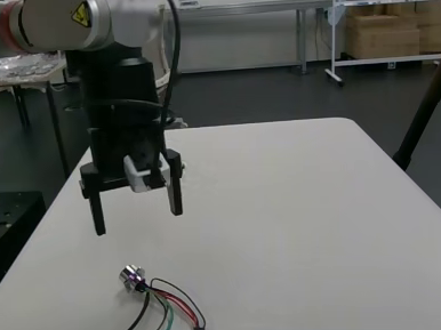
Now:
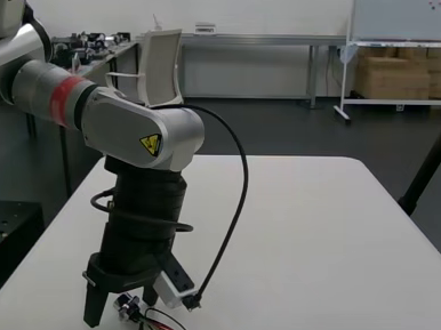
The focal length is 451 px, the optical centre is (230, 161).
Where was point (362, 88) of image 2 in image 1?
[352, 49]
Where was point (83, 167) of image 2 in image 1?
[78, 149]
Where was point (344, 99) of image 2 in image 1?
[335, 62]
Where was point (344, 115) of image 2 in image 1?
[336, 78]
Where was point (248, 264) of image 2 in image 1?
[246, 228]
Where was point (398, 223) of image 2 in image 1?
[391, 176]
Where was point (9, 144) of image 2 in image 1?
[4, 136]
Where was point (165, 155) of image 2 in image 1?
moved
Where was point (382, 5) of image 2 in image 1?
out of view
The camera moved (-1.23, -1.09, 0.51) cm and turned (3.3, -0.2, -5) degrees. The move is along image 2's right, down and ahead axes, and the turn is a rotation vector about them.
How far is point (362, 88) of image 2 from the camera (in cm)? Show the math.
Same point in image 1: (352, 49)
Lens distortion: small
Corrected for the turn = (352, 49) rotated by (-3.3, 0.2, 5) degrees = (360, 87)
Shift in x = 360 − 362 = -2 px, too small to triangulate
Estimated depth ≈ 496.9 cm
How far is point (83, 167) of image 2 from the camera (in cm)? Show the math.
Same point in image 1: (78, 149)
Lens distortion: small
Corrected for the turn = (78, 149) rotated by (-3.3, 0.2, 5) degrees = (80, 162)
Shift in y = 162 − 167 = -5 px, too small to triangulate
Estimated depth ≈ 312.3 cm
